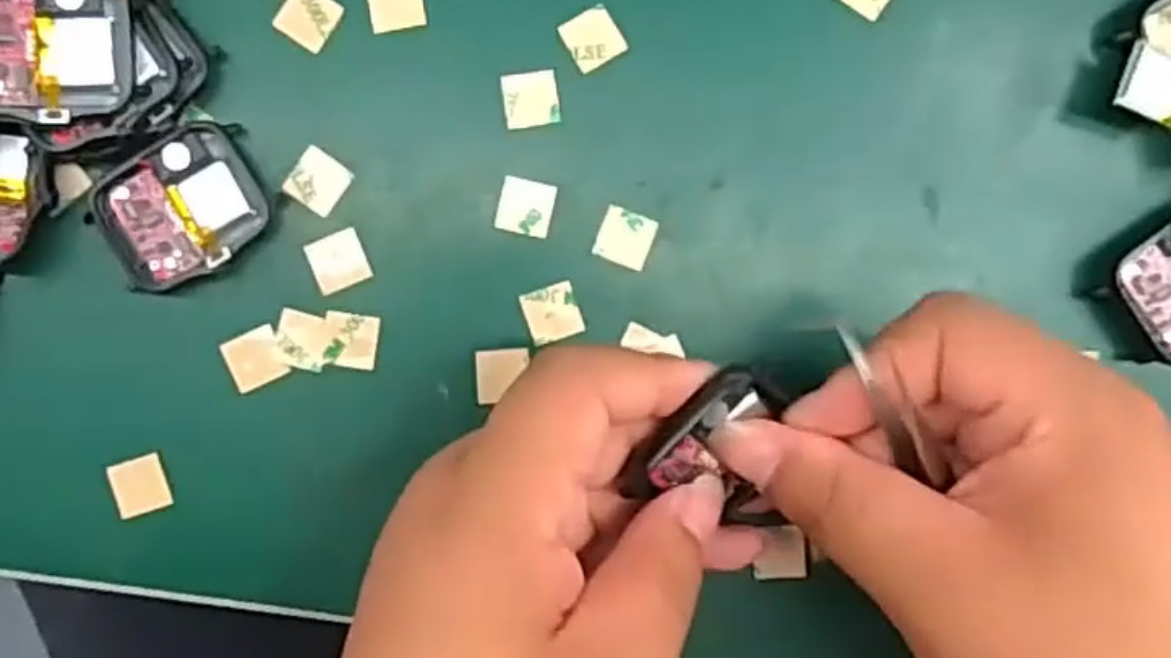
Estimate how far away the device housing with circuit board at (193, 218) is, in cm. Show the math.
Edge pixels: (112, 250), (252, 165)
Real size ≈ 4.5 cm
Size in pixels = sqrt((252 - 112)^2 + (250 - 165)^2) = 164 px
Focal length ≈ 1010 px
Distance = focal length * real size / size in pixels = 1010 * 4.5 / 164 = 27.7 cm
